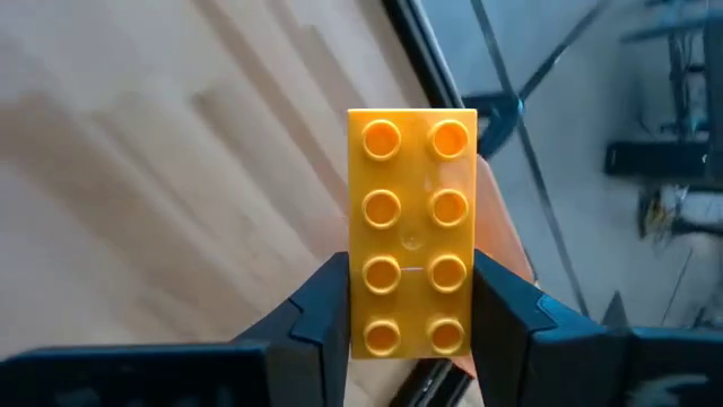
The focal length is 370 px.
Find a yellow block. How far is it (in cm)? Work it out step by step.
Position in the image: (409, 231)
Opposite edges: (412, 109), (412, 358)
Apparent size = 358 - 109 = 249 px
True size ≈ 6.1 cm
Distance = focal length · true size / apparent size = 370 · 6.1 / 249 = 9.1 cm
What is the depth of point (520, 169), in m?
1.934
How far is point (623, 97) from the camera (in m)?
2.626
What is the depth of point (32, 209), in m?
0.194
